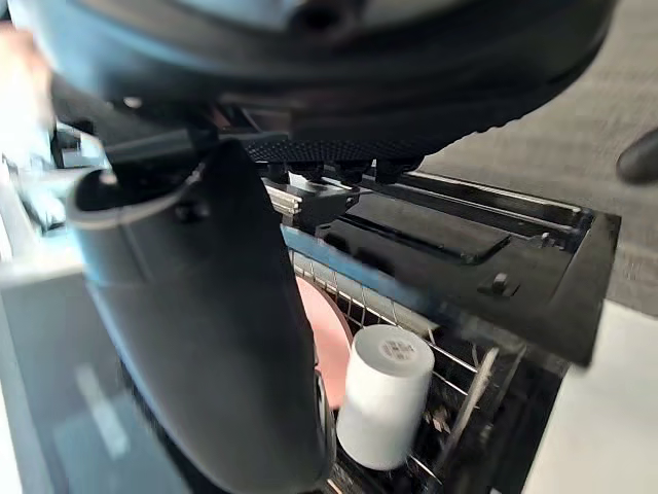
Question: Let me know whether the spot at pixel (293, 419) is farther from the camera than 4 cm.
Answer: Yes

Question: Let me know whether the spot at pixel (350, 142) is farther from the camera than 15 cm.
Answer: No

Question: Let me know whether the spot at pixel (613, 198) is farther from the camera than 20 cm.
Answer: Yes

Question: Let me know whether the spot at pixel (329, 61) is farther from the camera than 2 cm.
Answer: Yes

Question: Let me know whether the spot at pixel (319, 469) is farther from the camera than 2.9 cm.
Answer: Yes

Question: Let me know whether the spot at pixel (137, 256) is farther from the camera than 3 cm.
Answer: Yes

